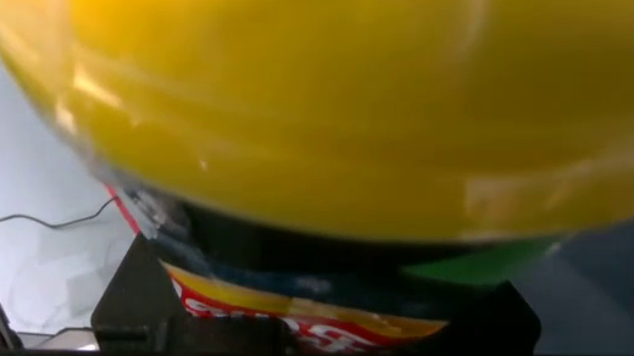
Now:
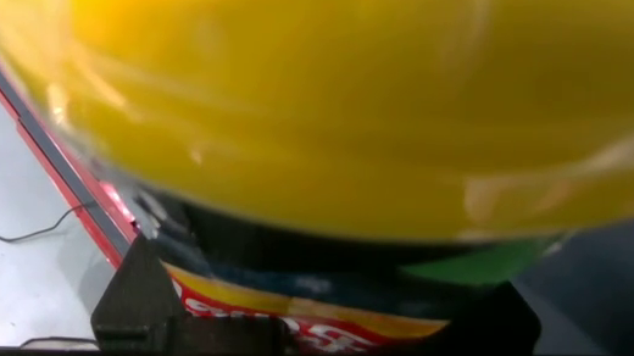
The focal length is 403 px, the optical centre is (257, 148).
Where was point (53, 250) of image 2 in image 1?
[93, 238]
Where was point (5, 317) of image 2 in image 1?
[49, 300]
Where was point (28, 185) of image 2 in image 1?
[70, 175]
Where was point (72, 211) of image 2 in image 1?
[112, 201]
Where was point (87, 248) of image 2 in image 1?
[125, 237]
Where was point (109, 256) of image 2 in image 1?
hidden
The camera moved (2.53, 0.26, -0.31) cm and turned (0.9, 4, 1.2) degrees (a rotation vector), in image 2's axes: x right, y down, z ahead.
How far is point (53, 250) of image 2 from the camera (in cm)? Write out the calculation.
Match in image 1: (93, 238)
Lens distortion: small
With the camera's turn undone = (93, 238) rotated by (-0.9, -4, -1.2) degrees = (61, 251)
Disparity in x = 61 - 53 = 8 px, too small to triangulate
Depth by eye ~ 115.7 cm
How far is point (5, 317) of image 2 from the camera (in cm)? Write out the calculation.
Match in image 1: (49, 300)
Lens distortion: small
With the camera's turn undone = (49, 300) rotated by (-0.9, -4, -1.2) degrees = (14, 318)
Disparity in x = 14 - 5 = 9 px, too small to triangulate
Depth by eye ~ 107.1 cm
